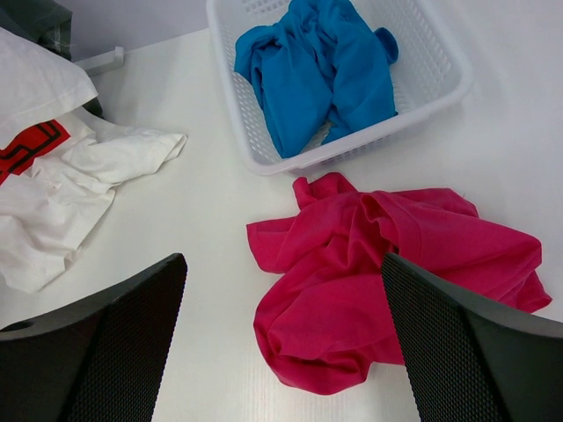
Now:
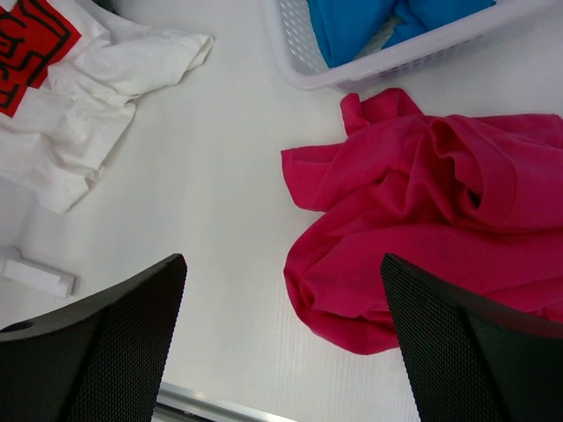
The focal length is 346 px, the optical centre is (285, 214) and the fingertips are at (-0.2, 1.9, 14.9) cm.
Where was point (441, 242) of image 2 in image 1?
[377, 287]
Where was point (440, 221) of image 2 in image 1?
[375, 272]
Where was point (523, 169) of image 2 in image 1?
[425, 227]
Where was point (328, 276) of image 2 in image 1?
[291, 325]
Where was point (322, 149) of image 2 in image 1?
[280, 222]
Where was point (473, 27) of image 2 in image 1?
[385, 129]
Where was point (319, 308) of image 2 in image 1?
[286, 353]
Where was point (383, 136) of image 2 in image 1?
[328, 209]
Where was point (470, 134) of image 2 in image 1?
[389, 204]
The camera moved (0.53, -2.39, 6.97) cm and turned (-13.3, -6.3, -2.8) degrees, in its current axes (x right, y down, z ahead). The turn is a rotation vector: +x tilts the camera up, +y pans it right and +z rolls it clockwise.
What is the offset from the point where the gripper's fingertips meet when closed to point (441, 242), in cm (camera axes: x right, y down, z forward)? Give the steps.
Match in image 1: (377, 287)
Lens distortion: small
With the camera's turn undone = (377, 287) rotated by (13.3, 6.3, 2.8) degrees = (415, 212)
Parallax in y = 212 − 242 = -30 px
Pixels from centre = 212 − 214 = -2 px
Depth = (focal length × move down − pixels from centre × move ahead) / parallax = (346 × (-2.39) − (-2) × 6.97) / (-30) = (-826.94 − (-13.94)) / (-30) = -813 / (-30) = 27.1 cm
Right of the camera ≈ 12.4 cm
Down from the camera ≈ 2.2 cm
Offset = (right, down, depth) − fingertips = (12.4, 2.2, 27.1) − (-0.2, 1.9, 14.9) = (12.6, 0.3, 12.2) cm
If I closed now, would that point be between the fingertips? no
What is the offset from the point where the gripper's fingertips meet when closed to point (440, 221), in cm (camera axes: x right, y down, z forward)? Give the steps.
Match in image 1: (375, 272)
Lens distortion: small
With the camera's turn undone = (375, 272) rotated by (13.3, 6.3, 2.8) degrees = (415, 197)
Parallax in x = 415 − 440 = -25 px
Pixels from centre = 415 − 285 = 130 px
Depth = (focal length × move right − pixels from centre × move ahead) / parallax = (346 × 0.53 − 130 × 6.97) / (-25) = (183.38 − 906.1) / (-25) = -722.72 / (-25) = 28.9 cm
Right of the camera ≈ 13.1 cm
Down from the camera ≈ 0.6 cm
Offset = (right, down, depth) − fingertips = (13.1, 0.6, 28.9) − (-0.2, 1.9, 14.9) = (13.3, -1.3, 14.0) cm
If I closed now, would that point be between the fingertips? no
